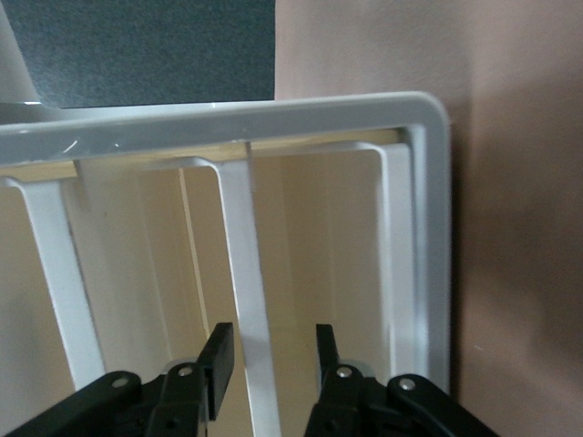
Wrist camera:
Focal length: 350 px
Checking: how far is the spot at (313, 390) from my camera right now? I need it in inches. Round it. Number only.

11

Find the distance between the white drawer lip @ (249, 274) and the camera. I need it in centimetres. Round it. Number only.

14

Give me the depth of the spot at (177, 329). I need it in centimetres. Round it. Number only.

24

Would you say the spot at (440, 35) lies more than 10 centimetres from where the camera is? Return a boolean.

true

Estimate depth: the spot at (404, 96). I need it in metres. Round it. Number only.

0.13

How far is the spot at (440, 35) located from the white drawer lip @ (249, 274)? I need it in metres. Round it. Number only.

0.13

